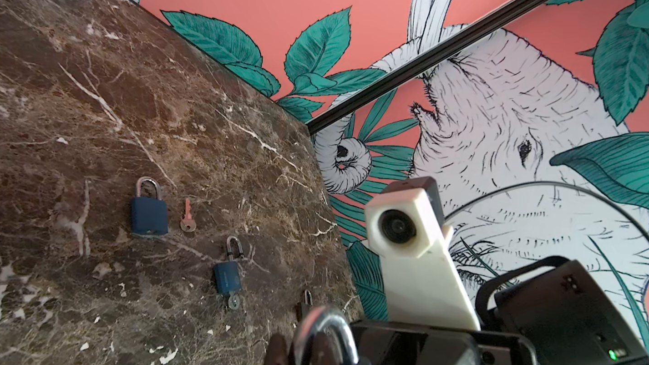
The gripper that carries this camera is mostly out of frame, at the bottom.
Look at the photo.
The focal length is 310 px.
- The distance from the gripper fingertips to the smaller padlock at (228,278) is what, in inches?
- 12.7in
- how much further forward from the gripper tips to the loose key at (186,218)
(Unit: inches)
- 10.4in
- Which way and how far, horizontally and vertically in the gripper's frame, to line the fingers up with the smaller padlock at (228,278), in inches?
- 3.8in to the left and 7.8in down
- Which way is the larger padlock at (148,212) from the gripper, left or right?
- left
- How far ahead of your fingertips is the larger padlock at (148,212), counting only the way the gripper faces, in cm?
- 22.1cm
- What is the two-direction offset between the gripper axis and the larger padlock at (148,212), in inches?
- 6.6in to the left and 3.7in down
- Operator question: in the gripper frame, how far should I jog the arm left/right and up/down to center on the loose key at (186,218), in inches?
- 5.8in to the left and 5.2in down
